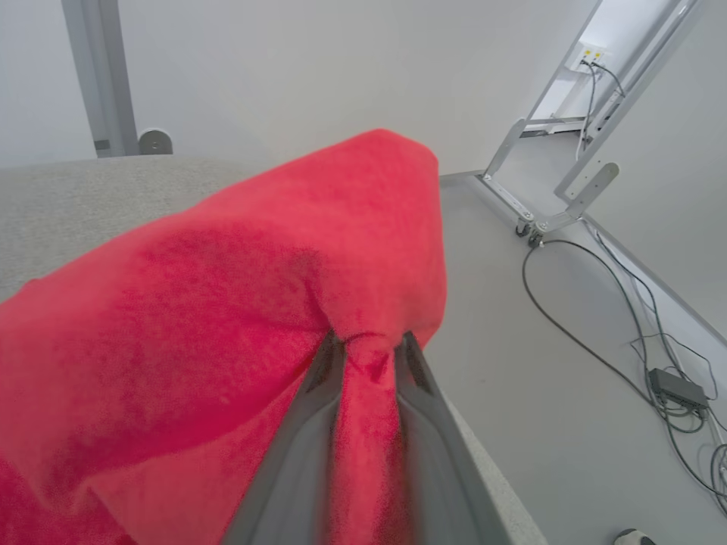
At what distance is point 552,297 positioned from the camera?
841mm

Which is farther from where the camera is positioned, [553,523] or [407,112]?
[407,112]

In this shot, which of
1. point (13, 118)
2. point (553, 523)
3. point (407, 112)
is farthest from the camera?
point (407, 112)

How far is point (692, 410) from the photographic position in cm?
72.2

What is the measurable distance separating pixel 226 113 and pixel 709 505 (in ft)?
3.319

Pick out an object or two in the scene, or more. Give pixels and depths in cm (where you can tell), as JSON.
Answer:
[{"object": "dark power adapter", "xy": [675, 387], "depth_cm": 72.8}, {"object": "garment", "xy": [221, 325]}, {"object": "caster", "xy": [535, 241], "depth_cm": 94.6}, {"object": "pale floor", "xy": [485, 249], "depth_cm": 90.0}]

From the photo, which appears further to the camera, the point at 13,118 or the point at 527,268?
the point at 527,268

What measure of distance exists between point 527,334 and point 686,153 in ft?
1.674

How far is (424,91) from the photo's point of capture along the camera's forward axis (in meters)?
0.773

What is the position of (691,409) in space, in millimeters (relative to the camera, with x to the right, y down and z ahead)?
(649, 271, 723)

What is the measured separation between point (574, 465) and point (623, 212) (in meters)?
0.615

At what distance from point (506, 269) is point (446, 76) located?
44.2cm

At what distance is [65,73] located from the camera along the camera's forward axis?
0.365m

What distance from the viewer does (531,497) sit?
0.546m

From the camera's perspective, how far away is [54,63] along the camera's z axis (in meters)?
0.353

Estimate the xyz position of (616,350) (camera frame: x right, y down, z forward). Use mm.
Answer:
(531, 165, 780)

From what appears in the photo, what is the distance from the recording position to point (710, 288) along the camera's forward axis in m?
0.796

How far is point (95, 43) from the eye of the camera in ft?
1.225
